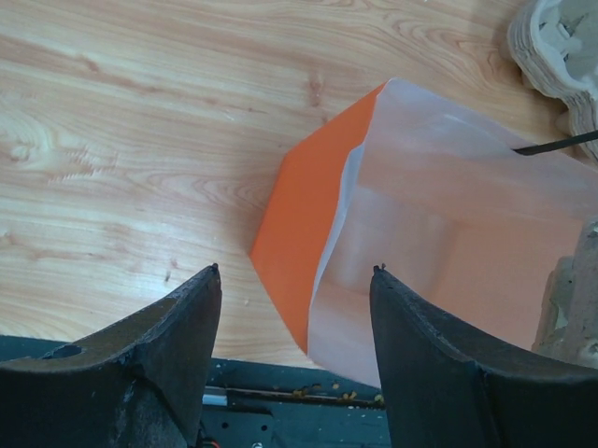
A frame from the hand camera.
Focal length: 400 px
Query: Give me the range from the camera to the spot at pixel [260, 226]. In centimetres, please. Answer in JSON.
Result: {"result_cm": 39.7}
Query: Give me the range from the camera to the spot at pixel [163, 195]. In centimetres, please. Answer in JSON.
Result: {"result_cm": 38.7}
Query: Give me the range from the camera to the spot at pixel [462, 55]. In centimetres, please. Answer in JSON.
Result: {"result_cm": 44.3}
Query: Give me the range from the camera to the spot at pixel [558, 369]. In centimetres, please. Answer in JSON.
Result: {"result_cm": 6.3}
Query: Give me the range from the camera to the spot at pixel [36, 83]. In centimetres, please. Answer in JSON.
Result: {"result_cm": 36.0}
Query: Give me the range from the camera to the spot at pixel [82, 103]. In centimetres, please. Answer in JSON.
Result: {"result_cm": 36.9}
